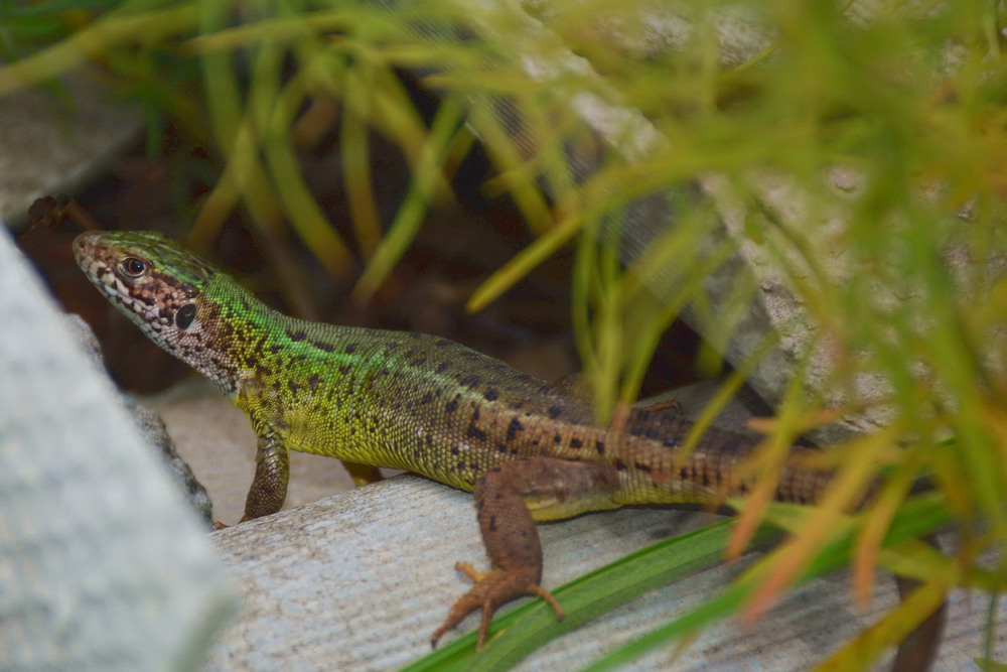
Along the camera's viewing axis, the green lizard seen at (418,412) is 20 cm out.
